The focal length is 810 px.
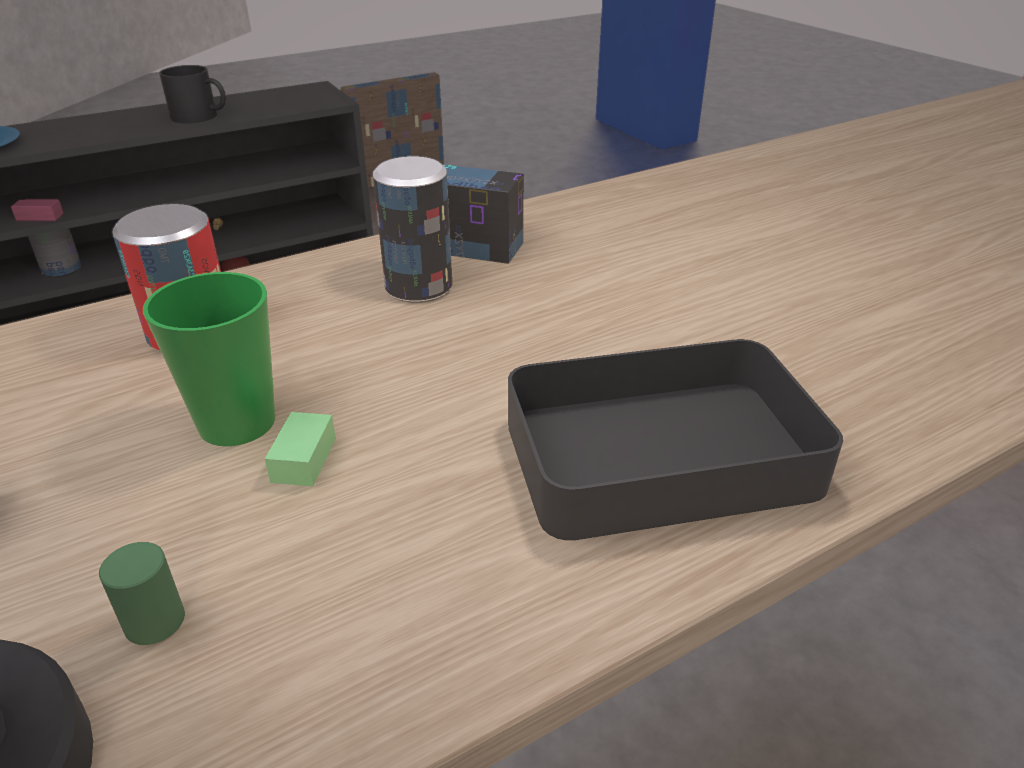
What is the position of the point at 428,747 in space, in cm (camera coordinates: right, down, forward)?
(-4.2, 18.2, 40.5)

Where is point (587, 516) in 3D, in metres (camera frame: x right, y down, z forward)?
(0.048, 0.084, 0.509)

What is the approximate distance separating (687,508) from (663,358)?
0.468 feet

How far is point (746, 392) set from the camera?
0.645 meters

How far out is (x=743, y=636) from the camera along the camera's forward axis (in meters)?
1.406

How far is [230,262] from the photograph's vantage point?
184.7 centimetres

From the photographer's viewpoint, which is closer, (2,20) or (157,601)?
(157,601)

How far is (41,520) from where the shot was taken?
535mm

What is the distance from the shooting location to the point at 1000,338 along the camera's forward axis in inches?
28.18

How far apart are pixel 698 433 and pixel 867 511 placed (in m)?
0.127

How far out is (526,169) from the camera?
10.585ft

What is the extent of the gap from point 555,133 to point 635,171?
550 mm

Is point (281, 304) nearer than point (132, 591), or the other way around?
point (132, 591)

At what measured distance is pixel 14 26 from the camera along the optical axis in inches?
140.72

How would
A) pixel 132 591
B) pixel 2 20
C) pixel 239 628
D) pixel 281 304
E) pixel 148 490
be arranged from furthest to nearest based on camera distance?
pixel 2 20 > pixel 281 304 > pixel 148 490 > pixel 239 628 > pixel 132 591

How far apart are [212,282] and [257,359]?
0.074 meters

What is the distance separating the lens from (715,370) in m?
0.643
